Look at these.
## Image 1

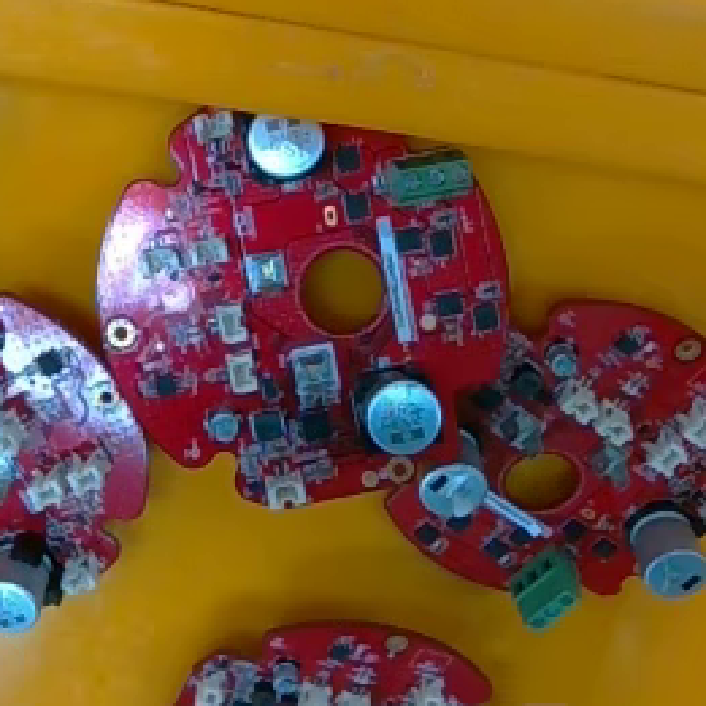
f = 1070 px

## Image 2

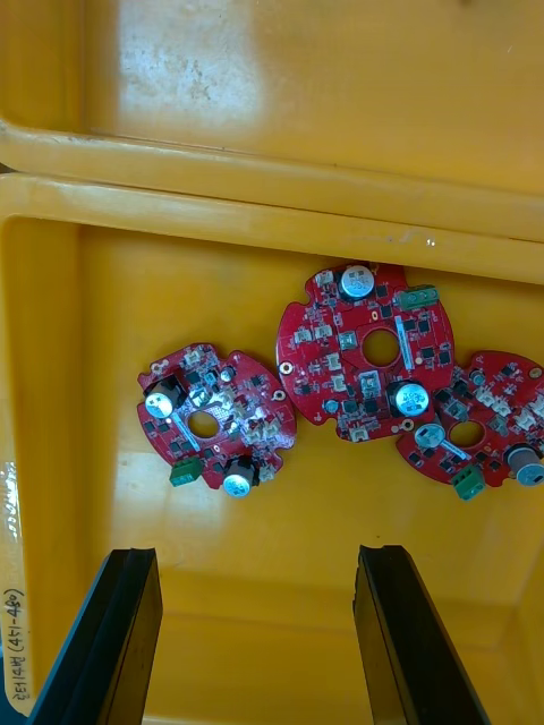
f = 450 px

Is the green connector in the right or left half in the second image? Right
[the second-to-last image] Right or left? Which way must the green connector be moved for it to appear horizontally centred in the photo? Left
